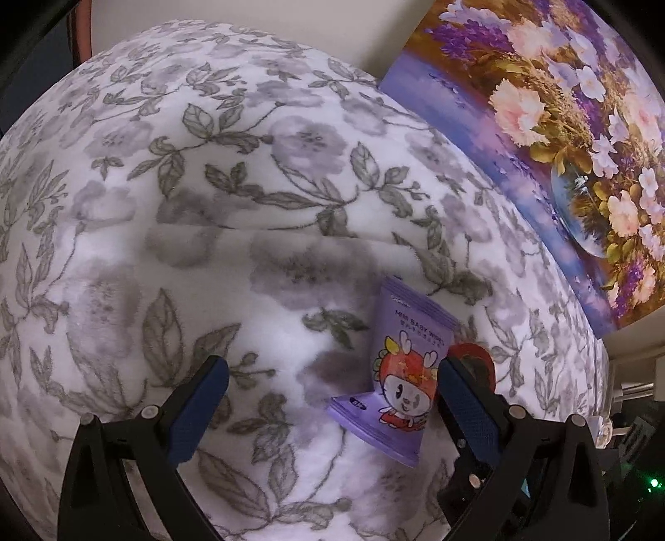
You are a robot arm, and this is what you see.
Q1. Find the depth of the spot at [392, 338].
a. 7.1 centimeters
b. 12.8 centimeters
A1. b

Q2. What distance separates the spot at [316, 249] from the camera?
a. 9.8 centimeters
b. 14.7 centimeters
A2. b

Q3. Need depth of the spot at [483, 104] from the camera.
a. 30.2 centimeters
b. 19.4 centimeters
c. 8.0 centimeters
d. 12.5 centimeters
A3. b

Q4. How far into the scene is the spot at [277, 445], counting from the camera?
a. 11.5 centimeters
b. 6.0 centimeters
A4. a

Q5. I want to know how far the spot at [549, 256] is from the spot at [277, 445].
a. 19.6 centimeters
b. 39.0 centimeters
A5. b

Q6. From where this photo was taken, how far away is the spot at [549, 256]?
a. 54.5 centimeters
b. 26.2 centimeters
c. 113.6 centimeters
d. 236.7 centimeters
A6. b

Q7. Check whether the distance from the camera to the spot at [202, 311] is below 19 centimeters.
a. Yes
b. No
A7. a

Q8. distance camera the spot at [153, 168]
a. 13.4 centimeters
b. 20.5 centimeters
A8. a

